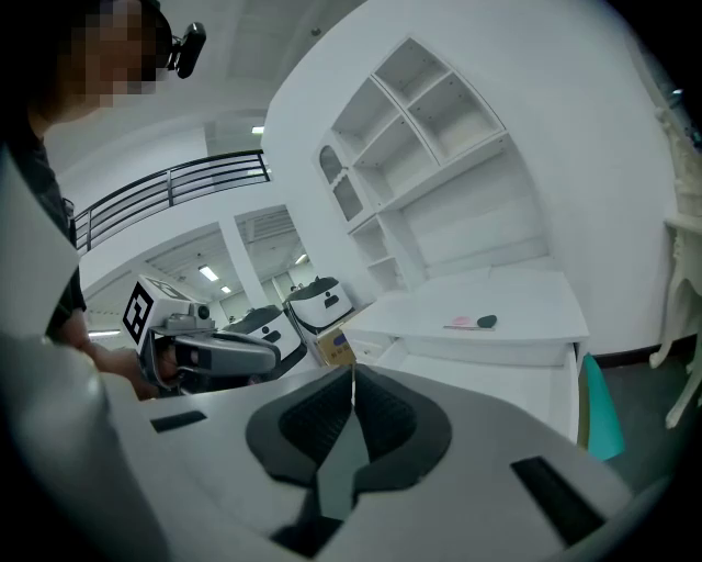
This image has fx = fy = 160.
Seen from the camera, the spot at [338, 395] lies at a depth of 88 mm.
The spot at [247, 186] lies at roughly 2003 mm from the camera.
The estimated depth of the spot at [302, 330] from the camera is 1563 mm.
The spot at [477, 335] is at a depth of 367 mm.
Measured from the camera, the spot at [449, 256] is 894 mm away.
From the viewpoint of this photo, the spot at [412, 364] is 562 mm away.
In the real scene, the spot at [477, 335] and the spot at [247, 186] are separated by 2940 mm, point to point.
